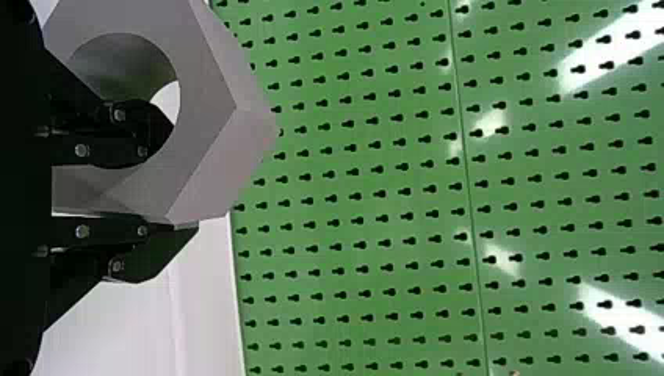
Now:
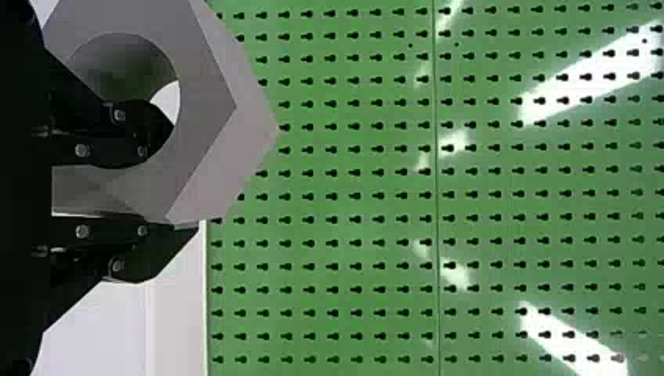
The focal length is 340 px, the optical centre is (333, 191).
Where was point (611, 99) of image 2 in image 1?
out of view
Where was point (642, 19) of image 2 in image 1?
out of view
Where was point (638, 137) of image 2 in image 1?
out of view
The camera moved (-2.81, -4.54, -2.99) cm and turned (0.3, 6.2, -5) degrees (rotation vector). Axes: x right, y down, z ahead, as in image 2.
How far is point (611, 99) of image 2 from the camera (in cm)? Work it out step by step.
Match in image 1: out of view, so can't triangulate
Depth by eye ~ 71.7 cm
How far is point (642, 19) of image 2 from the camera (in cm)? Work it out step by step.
Match in image 1: out of view, so can't triangulate
Depth by eye ~ 71.1 cm
